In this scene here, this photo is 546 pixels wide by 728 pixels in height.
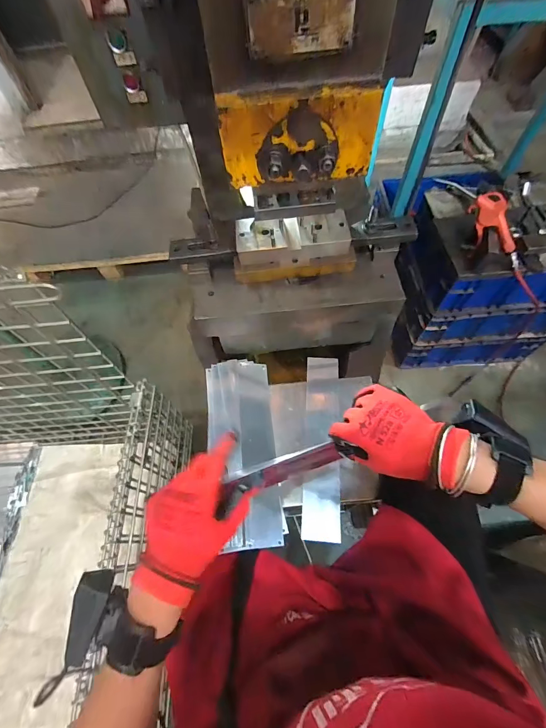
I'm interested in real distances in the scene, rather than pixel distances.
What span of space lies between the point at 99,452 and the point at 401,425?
3.211ft

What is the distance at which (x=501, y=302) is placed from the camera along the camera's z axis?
929 millimetres

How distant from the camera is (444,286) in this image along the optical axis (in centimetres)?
89.4

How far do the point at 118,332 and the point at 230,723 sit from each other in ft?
4.318

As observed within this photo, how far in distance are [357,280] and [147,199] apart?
1.157 m

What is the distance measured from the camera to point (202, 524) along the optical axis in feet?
1.021

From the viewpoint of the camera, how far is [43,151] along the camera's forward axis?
152.0cm

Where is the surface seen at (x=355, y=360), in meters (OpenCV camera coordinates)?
(0.201, -0.008, 0.810)

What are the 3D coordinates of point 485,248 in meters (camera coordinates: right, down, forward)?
(0.468, -0.255, 0.728)

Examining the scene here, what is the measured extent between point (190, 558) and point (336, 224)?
0.517m

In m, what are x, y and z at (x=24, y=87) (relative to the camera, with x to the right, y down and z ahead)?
(-1.085, -1.207, 1.442)

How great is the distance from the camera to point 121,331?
4.610 ft

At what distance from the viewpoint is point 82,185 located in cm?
159.7

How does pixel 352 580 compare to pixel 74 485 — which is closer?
pixel 352 580

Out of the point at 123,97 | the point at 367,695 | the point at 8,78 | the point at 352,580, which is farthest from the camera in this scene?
the point at 8,78

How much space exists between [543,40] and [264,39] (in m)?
2.462

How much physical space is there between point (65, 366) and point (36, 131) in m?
1.463

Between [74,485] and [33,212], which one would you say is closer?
[74,485]

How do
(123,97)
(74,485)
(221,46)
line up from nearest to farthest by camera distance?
1. (221,46)
2. (123,97)
3. (74,485)

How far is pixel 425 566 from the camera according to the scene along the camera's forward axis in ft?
1.311

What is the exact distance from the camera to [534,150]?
144.6 cm

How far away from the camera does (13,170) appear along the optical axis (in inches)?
61.61

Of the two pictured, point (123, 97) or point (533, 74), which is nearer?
point (123, 97)
